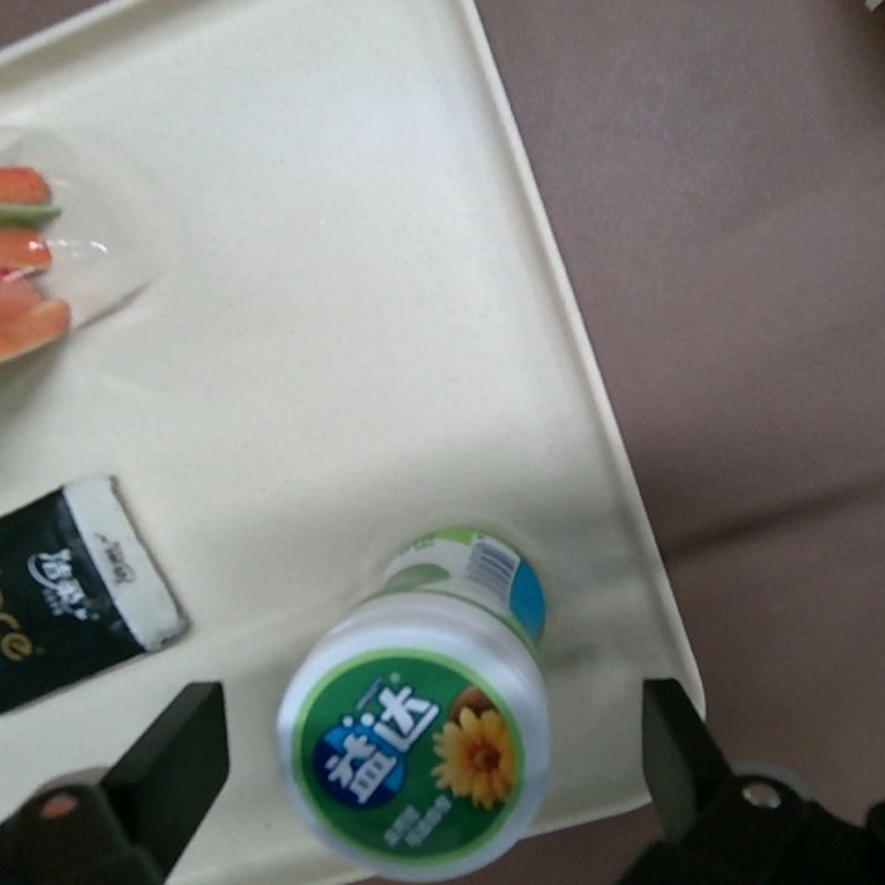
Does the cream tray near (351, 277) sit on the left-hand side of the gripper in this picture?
yes
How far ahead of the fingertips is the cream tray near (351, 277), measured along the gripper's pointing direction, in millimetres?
about 66 mm
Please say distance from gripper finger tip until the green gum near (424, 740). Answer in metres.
about 0.019 m
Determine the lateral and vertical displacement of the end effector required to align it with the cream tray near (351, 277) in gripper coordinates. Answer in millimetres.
30 mm to the left, 94 mm up
